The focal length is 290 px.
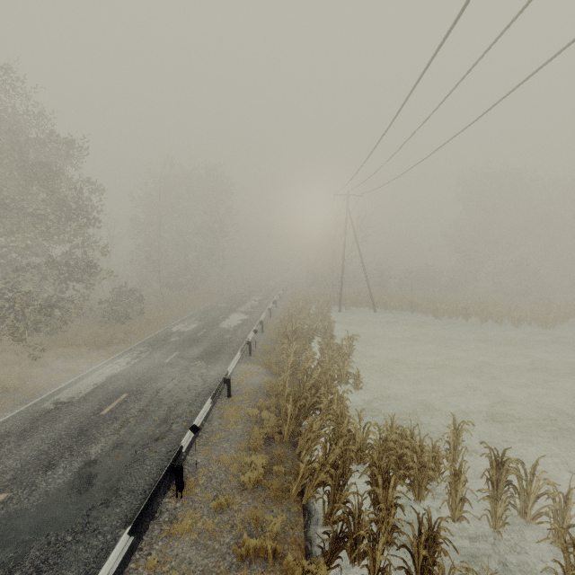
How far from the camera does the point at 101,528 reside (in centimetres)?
632

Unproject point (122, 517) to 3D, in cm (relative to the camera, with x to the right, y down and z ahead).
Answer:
(-379, 528, 662)

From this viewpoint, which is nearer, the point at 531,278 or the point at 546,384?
the point at 546,384

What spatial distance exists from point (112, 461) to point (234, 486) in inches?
146

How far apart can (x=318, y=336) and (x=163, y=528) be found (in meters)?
15.9

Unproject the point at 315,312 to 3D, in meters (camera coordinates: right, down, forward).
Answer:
(2.45, 2.14, 24.94)

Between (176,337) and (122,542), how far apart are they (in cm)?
1575

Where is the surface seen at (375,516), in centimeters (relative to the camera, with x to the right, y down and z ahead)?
(201, 524, 659)

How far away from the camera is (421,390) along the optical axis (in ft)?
46.5

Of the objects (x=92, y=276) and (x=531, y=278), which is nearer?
(x=92, y=276)

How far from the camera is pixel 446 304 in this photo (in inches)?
1048

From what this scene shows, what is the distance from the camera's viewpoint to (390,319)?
27922 millimetres

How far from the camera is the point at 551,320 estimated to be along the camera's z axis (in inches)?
908

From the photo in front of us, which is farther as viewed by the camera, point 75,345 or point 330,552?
point 75,345

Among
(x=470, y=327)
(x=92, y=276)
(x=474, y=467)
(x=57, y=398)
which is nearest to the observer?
(x=474, y=467)

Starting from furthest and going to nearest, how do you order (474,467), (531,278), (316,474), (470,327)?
(531,278) > (470,327) > (474,467) > (316,474)

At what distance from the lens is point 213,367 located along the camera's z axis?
1518 centimetres

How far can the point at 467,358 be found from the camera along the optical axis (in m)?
18.1

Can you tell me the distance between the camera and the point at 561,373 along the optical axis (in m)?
15.7

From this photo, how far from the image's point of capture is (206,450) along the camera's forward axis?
909 cm

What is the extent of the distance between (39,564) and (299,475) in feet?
17.8
